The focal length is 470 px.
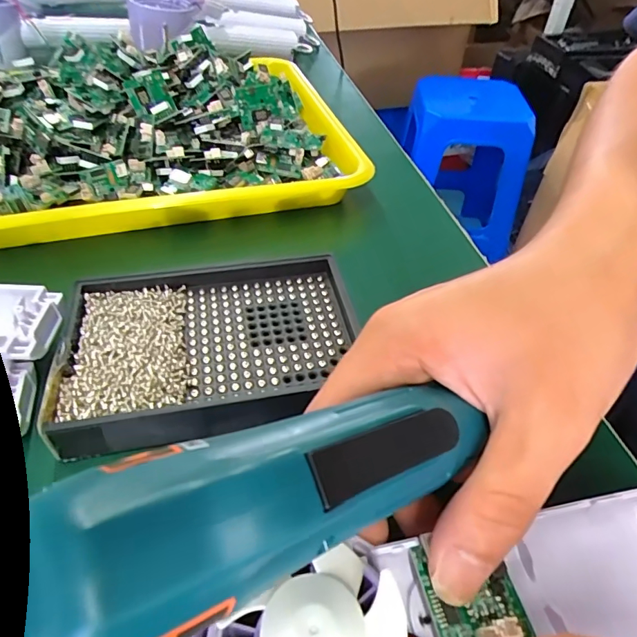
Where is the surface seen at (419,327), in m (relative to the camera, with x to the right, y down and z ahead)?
(0.032, 0.003, 0.148)

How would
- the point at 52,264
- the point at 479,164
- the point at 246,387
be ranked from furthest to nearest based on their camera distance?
1. the point at 479,164
2. the point at 52,264
3. the point at 246,387

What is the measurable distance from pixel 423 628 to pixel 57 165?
0.330m

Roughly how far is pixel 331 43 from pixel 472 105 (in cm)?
40.0

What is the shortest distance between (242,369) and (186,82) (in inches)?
9.73

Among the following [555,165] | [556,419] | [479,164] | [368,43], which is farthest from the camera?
[479,164]

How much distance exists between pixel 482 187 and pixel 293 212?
1344 millimetres

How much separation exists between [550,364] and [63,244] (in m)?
0.282

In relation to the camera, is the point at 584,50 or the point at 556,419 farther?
the point at 584,50

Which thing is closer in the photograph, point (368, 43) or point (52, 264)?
point (52, 264)

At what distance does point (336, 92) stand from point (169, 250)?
300 mm

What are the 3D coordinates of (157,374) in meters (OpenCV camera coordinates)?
(-0.072, 0.025, 0.208)

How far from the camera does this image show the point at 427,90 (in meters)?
1.259

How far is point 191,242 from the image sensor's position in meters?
0.308

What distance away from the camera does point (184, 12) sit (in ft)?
1.505

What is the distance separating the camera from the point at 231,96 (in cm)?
34.6

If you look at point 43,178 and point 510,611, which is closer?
point 510,611

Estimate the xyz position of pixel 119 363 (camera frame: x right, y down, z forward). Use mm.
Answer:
(-90, 20, 209)

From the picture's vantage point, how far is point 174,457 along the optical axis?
96 mm

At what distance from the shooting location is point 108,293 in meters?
0.239

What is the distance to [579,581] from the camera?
15.4cm

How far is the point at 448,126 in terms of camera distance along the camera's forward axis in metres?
1.097

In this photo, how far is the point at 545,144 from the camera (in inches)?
47.98
